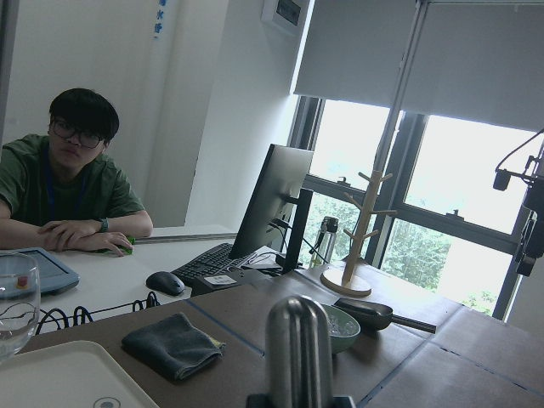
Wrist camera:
Give me the depth of the surface at x=412, y=256. Answer in feet. 9.2
between the surface at x=116, y=387 and the surface at x=154, y=52 which is further from camera surface at x=154, y=52
Quick check: how far is the surface at x=436, y=89 from the surface at x=354, y=337 (feet)? 6.9
What distance is there between the surface at x=20, y=220 and the surface at x=412, y=256 (feet)? 7.8
